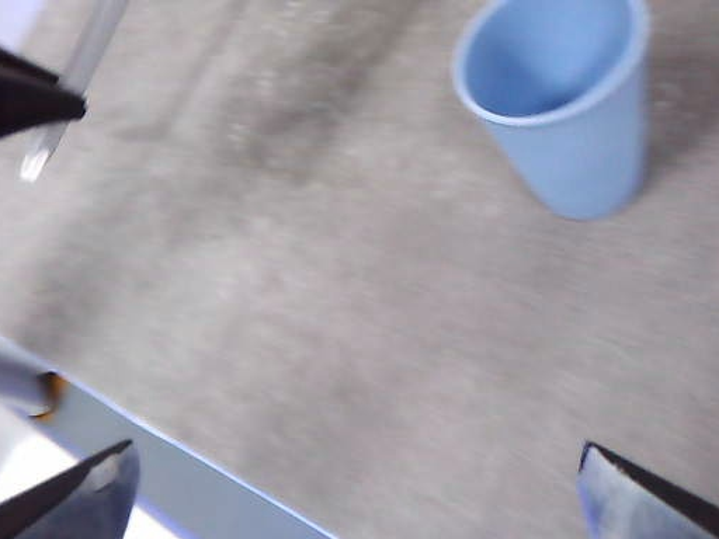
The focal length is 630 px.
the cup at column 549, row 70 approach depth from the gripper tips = 238 millimetres.
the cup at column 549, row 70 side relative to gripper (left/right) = Right.
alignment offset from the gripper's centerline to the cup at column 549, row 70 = 97 millimetres right, then 81 millimetres up.
